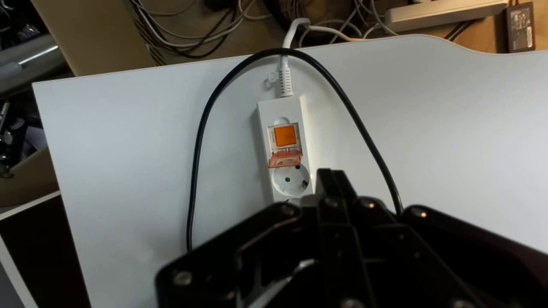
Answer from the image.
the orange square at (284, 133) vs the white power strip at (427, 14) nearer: orange square
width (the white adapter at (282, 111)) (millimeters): 44
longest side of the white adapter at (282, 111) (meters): 0.106
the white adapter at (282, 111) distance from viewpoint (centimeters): 31.7
